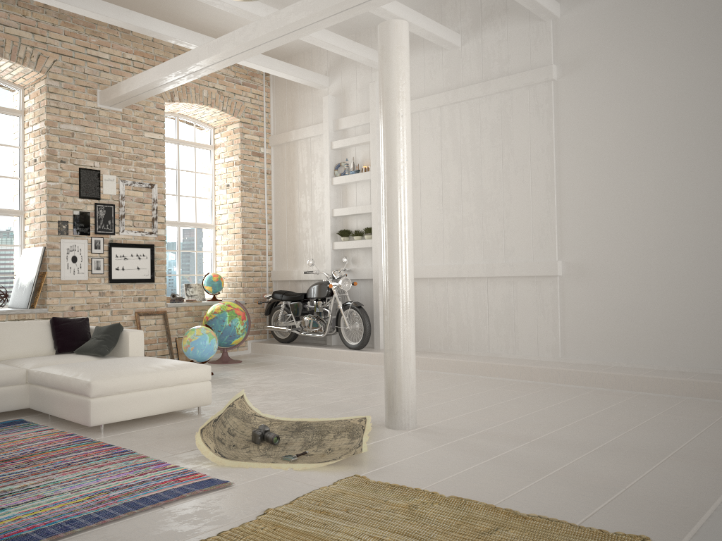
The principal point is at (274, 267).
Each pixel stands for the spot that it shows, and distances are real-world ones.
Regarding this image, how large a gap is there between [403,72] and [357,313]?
450 centimetres

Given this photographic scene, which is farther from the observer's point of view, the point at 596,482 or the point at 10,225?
the point at 10,225

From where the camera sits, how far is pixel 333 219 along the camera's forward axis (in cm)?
941

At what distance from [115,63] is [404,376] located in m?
6.02

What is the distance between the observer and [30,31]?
764cm

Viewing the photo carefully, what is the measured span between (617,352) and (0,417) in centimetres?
617

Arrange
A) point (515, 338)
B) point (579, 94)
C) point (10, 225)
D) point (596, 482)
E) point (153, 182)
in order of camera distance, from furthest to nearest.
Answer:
point (153, 182)
point (10, 225)
point (515, 338)
point (579, 94)
point (596, 482)

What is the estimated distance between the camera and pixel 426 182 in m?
8.37

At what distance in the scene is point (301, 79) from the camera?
30.3 feet

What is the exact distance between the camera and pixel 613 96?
6768mm

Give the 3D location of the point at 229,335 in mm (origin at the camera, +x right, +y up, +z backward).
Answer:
(-619, -944, -8669)

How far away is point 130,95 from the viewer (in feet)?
25.8

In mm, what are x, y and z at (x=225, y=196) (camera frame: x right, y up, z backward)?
(-787, 1146, -10226)

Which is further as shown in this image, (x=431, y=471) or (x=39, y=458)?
(x=39, y=458)

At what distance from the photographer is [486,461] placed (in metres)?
3.87

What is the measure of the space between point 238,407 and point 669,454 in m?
2.93

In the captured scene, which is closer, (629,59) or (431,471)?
(431,471)

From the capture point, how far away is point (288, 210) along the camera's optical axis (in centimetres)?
1021

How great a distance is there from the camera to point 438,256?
825 cm

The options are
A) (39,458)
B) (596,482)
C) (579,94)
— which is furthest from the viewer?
(579,94)

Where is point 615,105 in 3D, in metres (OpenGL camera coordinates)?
(3.66, 1.74, -6.75)

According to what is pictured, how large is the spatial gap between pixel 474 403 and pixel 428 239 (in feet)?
10.2

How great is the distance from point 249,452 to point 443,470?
1229 mm
